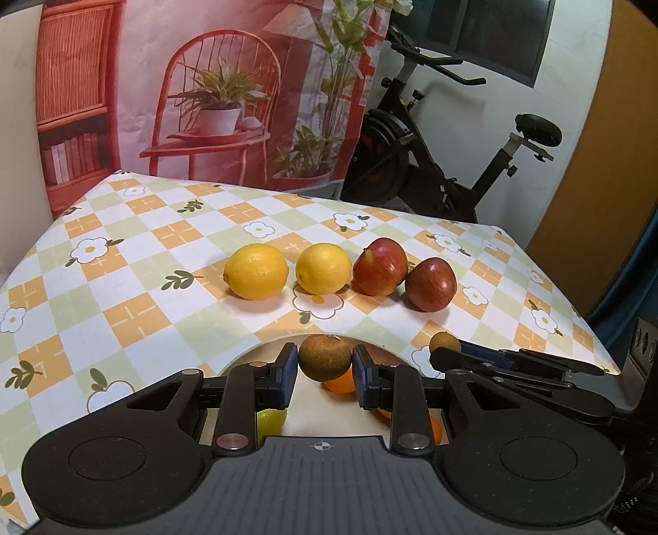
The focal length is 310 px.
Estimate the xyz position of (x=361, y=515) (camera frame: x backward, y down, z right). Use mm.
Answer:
(-39, 39, 6)

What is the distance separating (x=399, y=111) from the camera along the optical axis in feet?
3.985

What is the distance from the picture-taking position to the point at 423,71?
128.4 cm

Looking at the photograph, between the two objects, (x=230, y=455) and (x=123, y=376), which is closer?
(x=230, y=455)

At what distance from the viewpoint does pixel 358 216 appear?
1.703ft

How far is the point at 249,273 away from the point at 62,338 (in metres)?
0.203

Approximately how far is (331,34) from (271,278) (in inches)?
40.35

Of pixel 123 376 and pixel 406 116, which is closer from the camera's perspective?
pixel 123 376

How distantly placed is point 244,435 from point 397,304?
1.020ft

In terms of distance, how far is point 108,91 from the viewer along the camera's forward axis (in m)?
0.485

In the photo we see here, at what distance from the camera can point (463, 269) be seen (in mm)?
453

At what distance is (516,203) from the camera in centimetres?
124.3

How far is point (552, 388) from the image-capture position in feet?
0.490

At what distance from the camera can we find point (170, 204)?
42.5cm

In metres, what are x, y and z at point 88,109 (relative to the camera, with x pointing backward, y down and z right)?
(-0.472, -0.388, -0.540)

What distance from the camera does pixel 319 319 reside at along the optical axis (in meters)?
0.312

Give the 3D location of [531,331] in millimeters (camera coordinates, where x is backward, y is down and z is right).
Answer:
(-365, 76, 301)

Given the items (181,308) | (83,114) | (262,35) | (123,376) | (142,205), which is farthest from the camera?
(262,35)

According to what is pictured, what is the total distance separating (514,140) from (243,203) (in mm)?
1069

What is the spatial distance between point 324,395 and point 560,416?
202 millimetres

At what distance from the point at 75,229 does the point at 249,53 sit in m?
0.706

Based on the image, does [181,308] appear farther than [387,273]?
No

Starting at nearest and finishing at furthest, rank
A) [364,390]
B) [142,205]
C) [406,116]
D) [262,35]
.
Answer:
[364,390]
[142,205]
[262,35]
[406,116]
